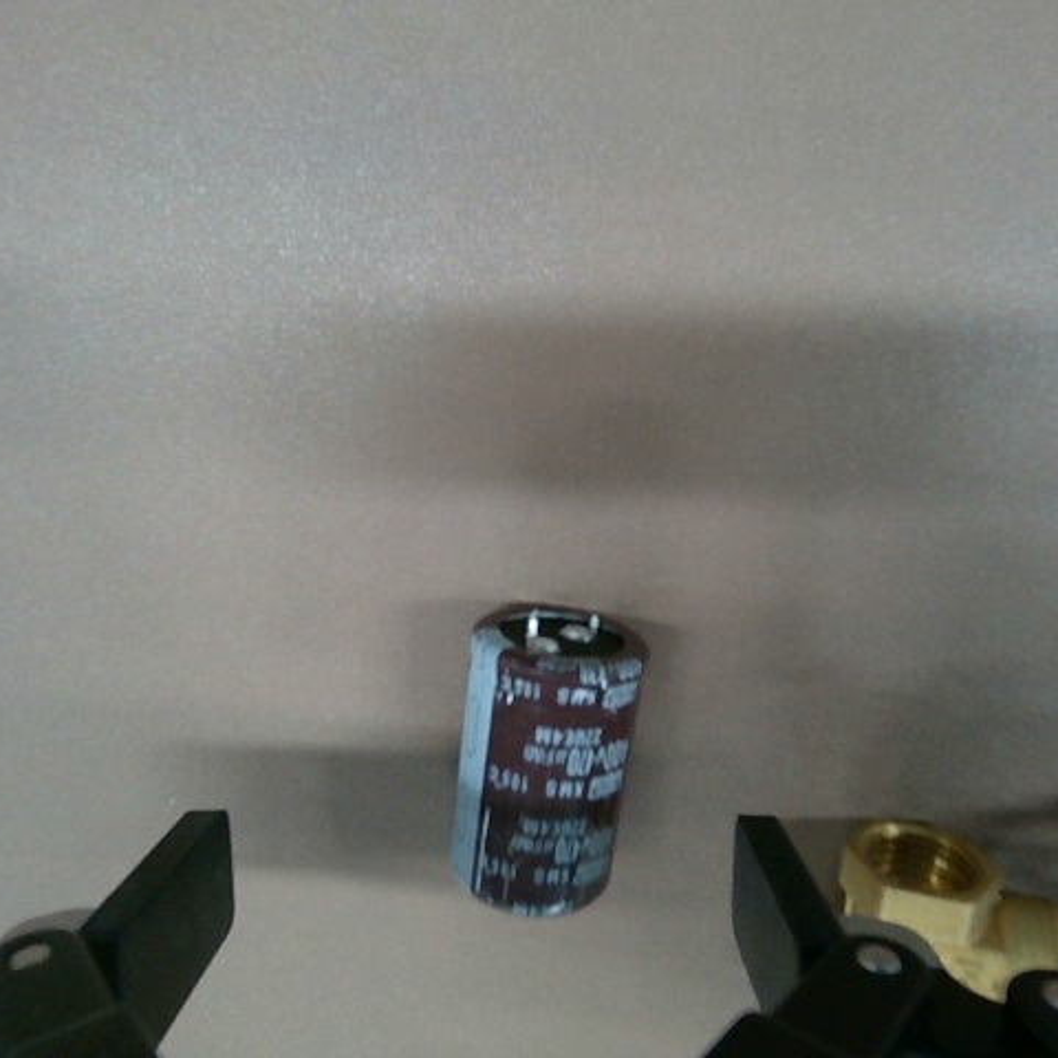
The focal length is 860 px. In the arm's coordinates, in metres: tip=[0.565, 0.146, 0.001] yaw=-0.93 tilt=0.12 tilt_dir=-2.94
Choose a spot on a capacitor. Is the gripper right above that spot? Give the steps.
Capacitor: at (552, 759)
Spot straight below the gripper: (482, 861)
Offset right in the picture ~ 0.015 m
Offset up in the picture ~ 0.031 m
Picture right, in the arm's axes = (cos(yaw), sin(yaw)) = (cos(-0.93), sin(-0.93)) = (0.598, -0.802)
Picture up, in the arm's axes = (-sin(yaw), cos(yaw)) = (0.802, 0.598)
Move = offset right * picture right + offset up * picture up = 0.015 * (0.598, -0.802) + 0.031 * (0.802, 0.598) = (0.034, 0.007) m
Target = tip + move = (0.565, 0.146) + (0.034, 0.007) = (0.599, 0.153) m
Length of the move = sqrt(0.034**2 + 0.007**2) = 0.035 m
Lined up (within 0.02 m)? 0.035 >= 0.02, so no
